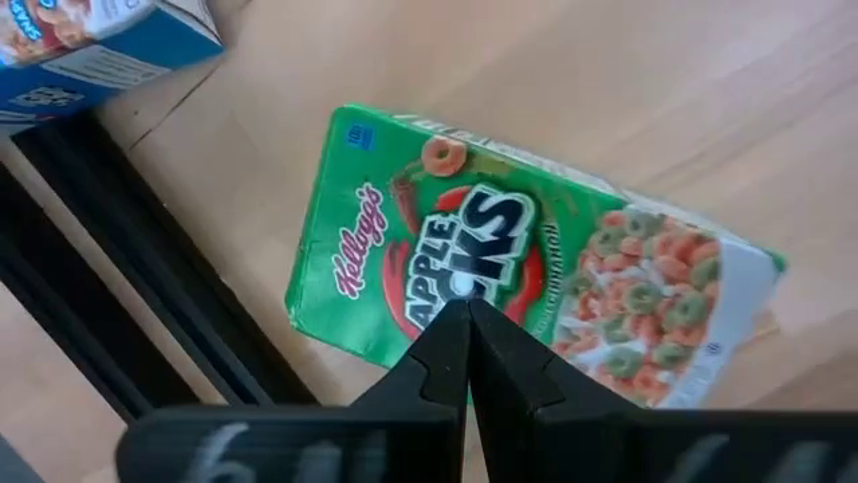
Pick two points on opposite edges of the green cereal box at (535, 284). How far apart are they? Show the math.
Real size ~ 13.3 cm
Opposite edges: (309, 211), (734, 348)
Apparent size = sqrt((734 - 309)**2 + (348 - 211)**2) = 447 px
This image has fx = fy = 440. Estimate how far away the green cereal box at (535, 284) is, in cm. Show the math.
Depth = focal length * real size / apparent size = 440 * 13.3 / 447 = 13.1 cm
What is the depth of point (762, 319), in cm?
15.5
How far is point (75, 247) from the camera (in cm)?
20.5
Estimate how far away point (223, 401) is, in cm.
21.3
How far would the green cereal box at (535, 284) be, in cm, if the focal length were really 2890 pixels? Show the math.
Depth = focal length * real size / apparent size = 2890 * 13.3 / 447 = 86.0 cm
